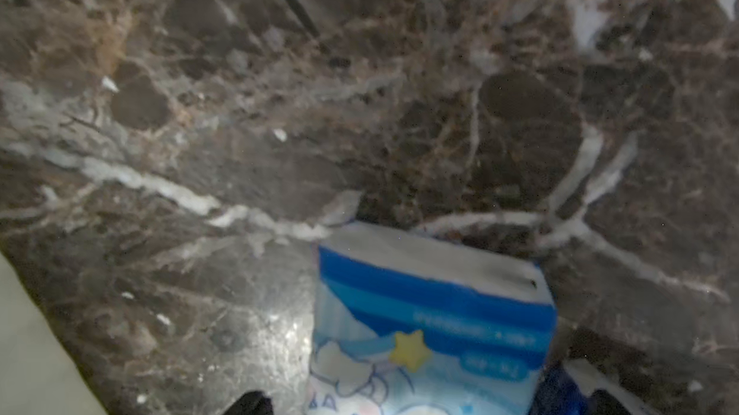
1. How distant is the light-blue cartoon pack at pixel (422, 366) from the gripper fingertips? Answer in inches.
0.6in
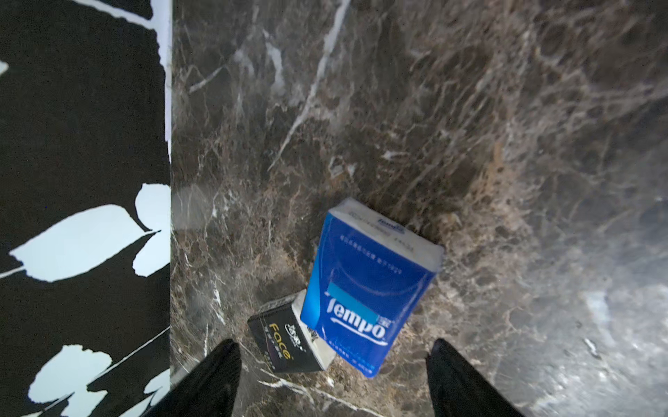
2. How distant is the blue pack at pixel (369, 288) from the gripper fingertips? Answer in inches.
1.1in
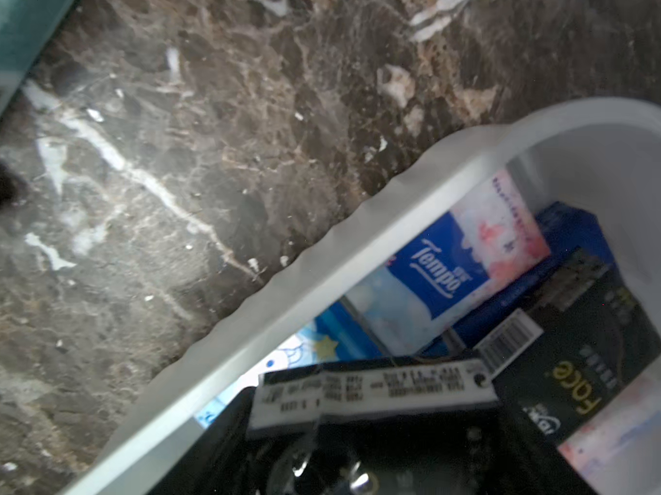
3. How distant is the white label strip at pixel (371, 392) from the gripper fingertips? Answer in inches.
0.6in
